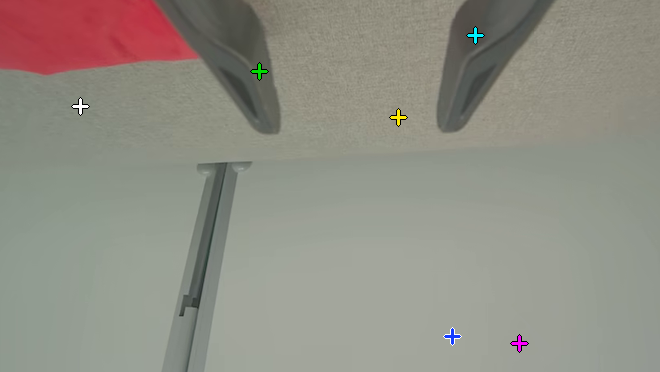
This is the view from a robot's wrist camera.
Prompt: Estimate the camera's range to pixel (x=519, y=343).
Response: It's roughly 57.6 cm from the lens.

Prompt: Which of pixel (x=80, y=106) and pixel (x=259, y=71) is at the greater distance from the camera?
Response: Pixel (x=80, y=106) is deeper.

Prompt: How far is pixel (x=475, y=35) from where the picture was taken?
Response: That's 7.3 cm.

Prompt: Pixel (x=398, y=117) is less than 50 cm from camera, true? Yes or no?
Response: yes

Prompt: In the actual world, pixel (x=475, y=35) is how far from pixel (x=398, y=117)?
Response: Approximately 29.4 cm.

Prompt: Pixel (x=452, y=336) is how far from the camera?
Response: That's 60.2 cm.

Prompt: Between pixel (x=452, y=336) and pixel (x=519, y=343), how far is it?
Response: About 9.5 cm.

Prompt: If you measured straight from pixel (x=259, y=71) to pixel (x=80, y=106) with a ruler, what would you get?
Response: Roughly 34.2 cm in a straight line.

